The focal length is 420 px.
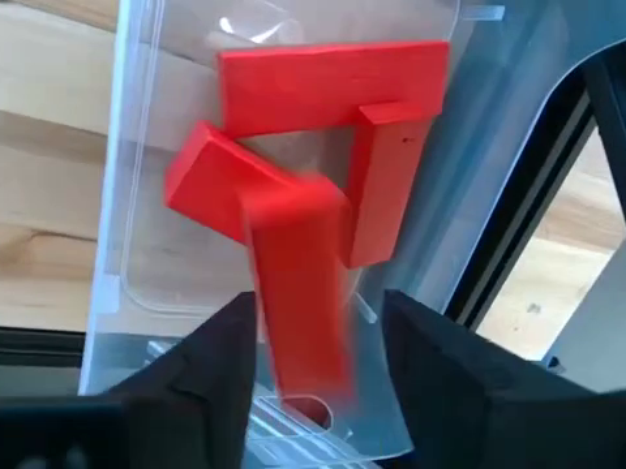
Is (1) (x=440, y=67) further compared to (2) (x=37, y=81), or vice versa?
(1) (x=440, y=67)

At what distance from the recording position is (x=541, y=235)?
268 mm

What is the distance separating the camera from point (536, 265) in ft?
0.921

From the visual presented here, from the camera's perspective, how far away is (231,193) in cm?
15.0

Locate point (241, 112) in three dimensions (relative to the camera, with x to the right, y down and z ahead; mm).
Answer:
(-26, -43, 150)

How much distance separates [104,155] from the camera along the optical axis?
160 mm

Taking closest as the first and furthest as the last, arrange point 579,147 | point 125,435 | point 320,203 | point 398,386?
point 125,435 → point 398,386 → point 320,203 → point 579,147

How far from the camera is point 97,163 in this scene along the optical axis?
160 millimetres

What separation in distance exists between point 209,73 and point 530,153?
0.511 feet

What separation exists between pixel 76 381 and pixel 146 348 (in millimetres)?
38

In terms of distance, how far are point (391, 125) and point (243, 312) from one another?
0.338ft

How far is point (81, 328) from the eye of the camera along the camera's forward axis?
18.9 centimetres

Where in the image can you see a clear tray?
(138, 262)

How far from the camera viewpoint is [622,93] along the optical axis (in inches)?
5.35

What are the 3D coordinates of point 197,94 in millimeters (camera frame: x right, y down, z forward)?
(-45, -55, 163)

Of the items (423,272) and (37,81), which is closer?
(37,81)

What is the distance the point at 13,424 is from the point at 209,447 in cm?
3.2

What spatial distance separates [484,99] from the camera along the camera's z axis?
185mm
